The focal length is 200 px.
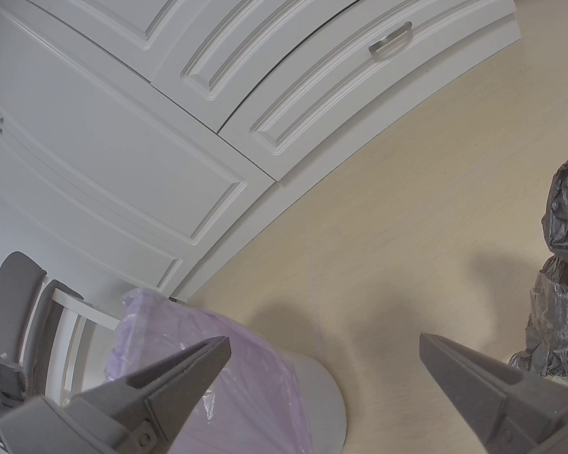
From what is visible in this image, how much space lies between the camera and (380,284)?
0.25m

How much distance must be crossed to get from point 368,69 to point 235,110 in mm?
283

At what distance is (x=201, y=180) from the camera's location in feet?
1.65

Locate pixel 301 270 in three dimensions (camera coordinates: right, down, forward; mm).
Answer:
(34, 87, 399)

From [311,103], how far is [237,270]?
500 millimetres

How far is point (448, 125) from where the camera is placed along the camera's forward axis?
0.28m

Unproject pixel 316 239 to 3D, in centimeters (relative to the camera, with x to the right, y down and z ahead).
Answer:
(6.5, 2.6, 41.1)

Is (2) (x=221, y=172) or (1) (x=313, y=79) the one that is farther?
(2) (x=221, y=172)

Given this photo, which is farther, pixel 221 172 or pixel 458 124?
pixel 221 172

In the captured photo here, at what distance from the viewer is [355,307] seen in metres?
0.26

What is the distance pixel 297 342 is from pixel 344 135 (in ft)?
1.44

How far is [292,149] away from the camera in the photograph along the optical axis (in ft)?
1.49

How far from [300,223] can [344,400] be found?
371 mm

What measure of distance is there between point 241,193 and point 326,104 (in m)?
0.30

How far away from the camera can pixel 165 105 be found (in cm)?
37.5

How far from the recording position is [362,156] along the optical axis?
1.435ft

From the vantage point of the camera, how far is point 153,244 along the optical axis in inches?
25.54

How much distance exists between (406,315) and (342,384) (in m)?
0.12

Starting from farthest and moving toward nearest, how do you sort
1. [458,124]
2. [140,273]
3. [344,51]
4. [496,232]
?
1. [140,273]
2. [344,51]
3. [458,124]
4. [496,232]

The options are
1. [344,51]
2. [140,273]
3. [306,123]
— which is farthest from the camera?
[140,273]

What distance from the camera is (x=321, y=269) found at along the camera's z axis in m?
0.36

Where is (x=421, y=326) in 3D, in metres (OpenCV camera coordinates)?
(0.152, 0.112, 0.181)

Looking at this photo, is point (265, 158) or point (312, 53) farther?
point (265, 158)
